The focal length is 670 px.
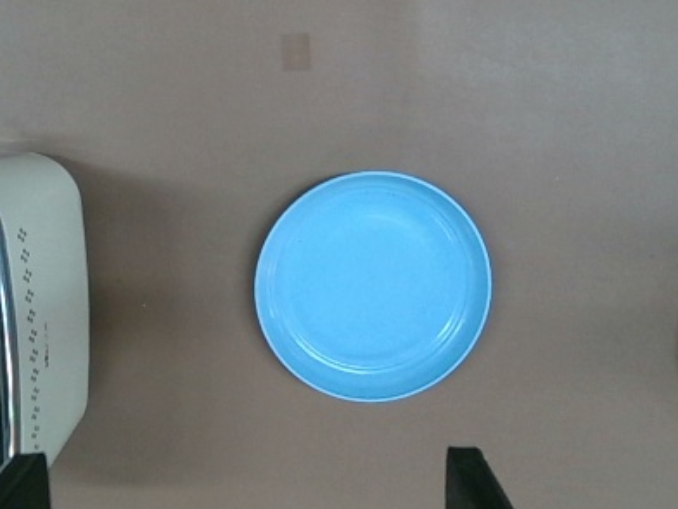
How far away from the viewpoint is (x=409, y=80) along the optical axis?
558 millimetres

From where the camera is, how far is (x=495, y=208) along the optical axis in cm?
58.8

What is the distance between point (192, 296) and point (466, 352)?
9.41 inches

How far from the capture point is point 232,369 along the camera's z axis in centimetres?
59.4

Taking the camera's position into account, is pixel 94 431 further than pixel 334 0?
Yes

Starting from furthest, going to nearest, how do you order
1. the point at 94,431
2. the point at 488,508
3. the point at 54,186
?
the point at 94,431 > the point at 54,186 > the point at 488,508

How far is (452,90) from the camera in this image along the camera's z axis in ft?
1.848

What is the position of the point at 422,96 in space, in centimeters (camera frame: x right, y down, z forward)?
(7.0, -13.3, 56.2)

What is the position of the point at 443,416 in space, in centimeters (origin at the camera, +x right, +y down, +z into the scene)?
(9.3, 14.5, 62.2)

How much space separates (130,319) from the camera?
0.576m

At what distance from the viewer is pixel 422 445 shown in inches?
24.64

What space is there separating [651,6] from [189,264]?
447 millimetres

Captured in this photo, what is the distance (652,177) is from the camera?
23.46 inches

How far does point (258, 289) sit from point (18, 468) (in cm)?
42.0

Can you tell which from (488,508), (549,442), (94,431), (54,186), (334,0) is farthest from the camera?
(549,442)

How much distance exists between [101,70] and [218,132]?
0.109m

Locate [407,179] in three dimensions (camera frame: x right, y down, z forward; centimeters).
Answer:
(5.5, -6.2, 55.4)

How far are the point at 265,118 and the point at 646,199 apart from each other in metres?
0.339

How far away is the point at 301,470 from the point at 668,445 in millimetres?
340

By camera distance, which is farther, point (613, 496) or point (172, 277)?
point (613, 496)

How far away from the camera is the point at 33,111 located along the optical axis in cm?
53.1

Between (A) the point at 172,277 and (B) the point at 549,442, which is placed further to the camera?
(B) the point at 549,442

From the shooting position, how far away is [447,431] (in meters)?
0.625
